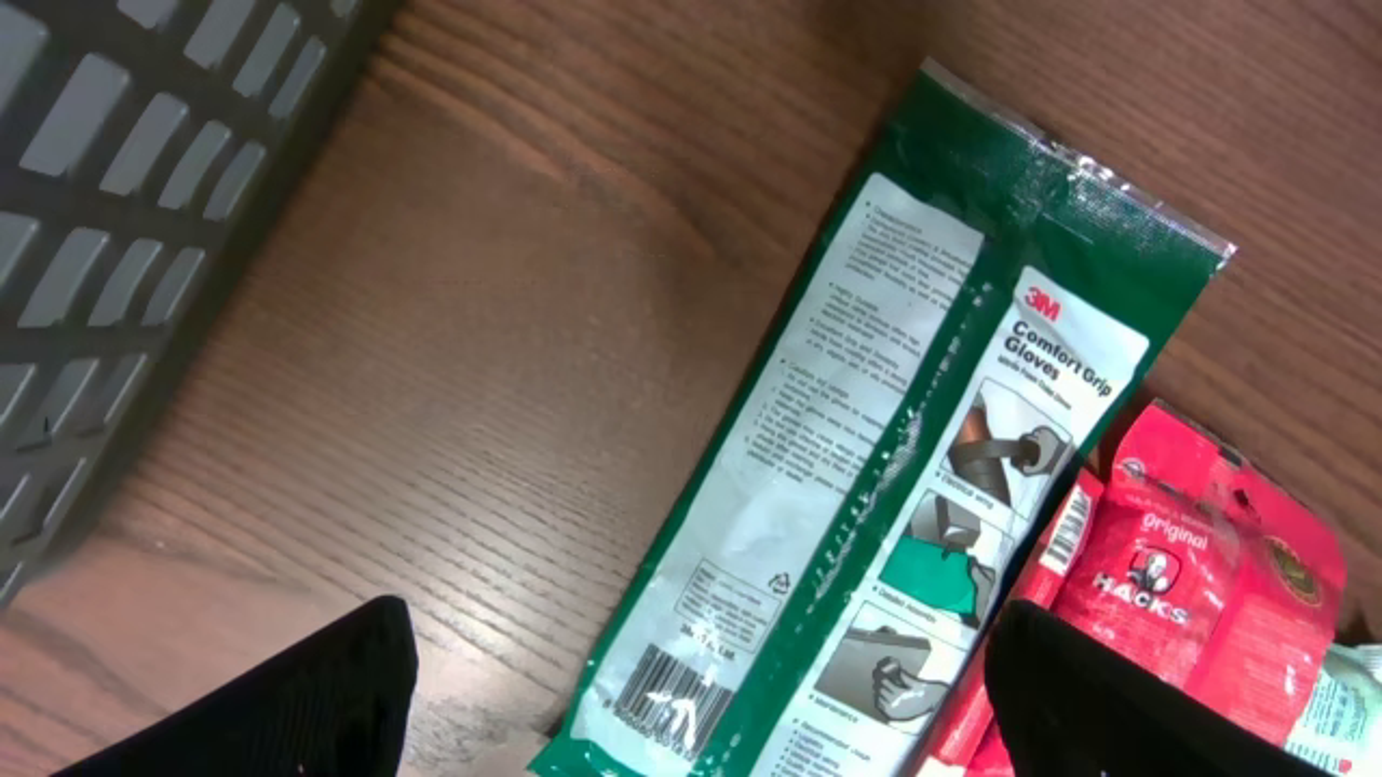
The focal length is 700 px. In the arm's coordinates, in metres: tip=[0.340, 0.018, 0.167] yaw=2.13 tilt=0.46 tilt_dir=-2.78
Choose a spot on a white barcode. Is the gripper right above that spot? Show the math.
White barcode: pixel (670, 704)
Going straight down, the gripper lands at: (648, 471)
Gap right in the picture ≈ 0.009 m
Gap up in the picture ≈ -0.086 m
Picture right, in the arm's axes = (cos(yaw), sin(yaw)) = (cos(2.13), sin(2.13)) = (-0.531, 0.848)
Picture up, in the arm's axes = (-sin(yaw), cos(yaw)) = (-0.848, -0.531)
Move = gap right · picture right + gap up · picture up = 0.009 · (-0.531, 0.848) + (-0.086) · (-0.848, -0.531) = (0.068, 0.053) m
Target = tip + move = (0.340, 0.018) + (0.068, 0.053) = (0.408, 0.071) m
Length of the move = √(0.068² + 0.053²) = 0.086 m
Lined up (within 0.02 m)? 0.086 ≥ 0.02, so no
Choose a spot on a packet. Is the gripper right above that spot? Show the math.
Packet: pixel (1000, 281)
Going straight down, the gripper lands at: (648, 471)
Gap right in the picture ≈ 0.132 m
Gap up in the picture ≈ 0.075 m
Picture right, in the arm's axes = (cos(yaw), sin(yaw)) = (cos(2.13), sin(2.13)) = (-0.531, 0.848)
Picture up, in the arm's axes = (-sin(yaw), cos(yaw)) = (-0.848, -0.531)
Move = gap right · picture right + gap up · picture up = 0.132 · (-0.531, 0.848) + 0.075 · (-0.848, -0.531) = (-0.134, 0.072) m
Target = tip + move = (0.340, 0.018) + (-0.134, 0.072) = (0.206, 0.090) m
Length of the move = √((-0.134)² + 0.072²) = 0.152 m
Lined up (within 0.02 m)? 0.152 ≥ 0.02, so no
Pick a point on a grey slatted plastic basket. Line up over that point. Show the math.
Grey slatted plastic basket: pixel (169, 96)
Going straight down, the gripper lands at: (648, 471)
Gap right in the picture ≈ -0.114 m
Gap up in the picture ≈ 0.099 m
Picture right, in the arm's axes = (cos(yaw), sin(yaw)) = (cos(2.13), sin(2.13)) = (-0.531, 0.848)
Picture up, in the arm's axes = (-sin(yaw), cos(yaw)) = (-0.848, -0.531)
Move = gap right · picture right + gap up · picture up = -0.114 · (-0.531, 0.848) + 0.099 · (-0.848, -0.531) = (-0.023, -0.149) m
Target = tip + move = (0.340, 0.018) + (-0.023, -0.149) = (0.317, -0.131) m
Length of the move = √((-0.023)² + (-0.149)²) = 0.151 m
Lined up to begin with (within 0.02 m)? 0.151 ≥ 0.02, so no
